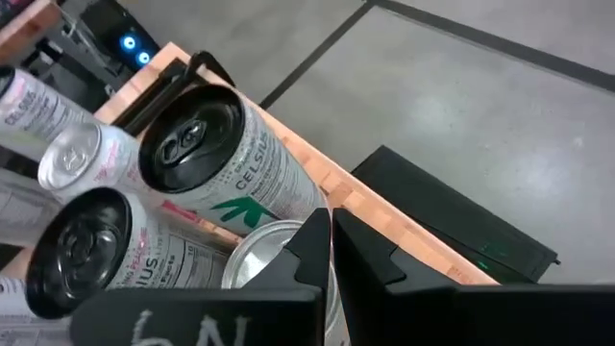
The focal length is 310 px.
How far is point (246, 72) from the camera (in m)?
1.928
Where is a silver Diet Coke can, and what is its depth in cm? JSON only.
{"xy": [88, 161], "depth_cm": 20.3}
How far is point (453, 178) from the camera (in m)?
1.226
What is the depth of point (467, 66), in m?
1.426
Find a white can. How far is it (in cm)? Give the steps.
Position in the image: (31, 207)
Edge pixels: (30, 179), (30, 246)
Size in the image = 246 - 179 = 67 px
Actual size ≈ 6.0 cm
Distance = focal length × actual size / size in the image = 310 × 6.0 / 67 = 27.8 cm
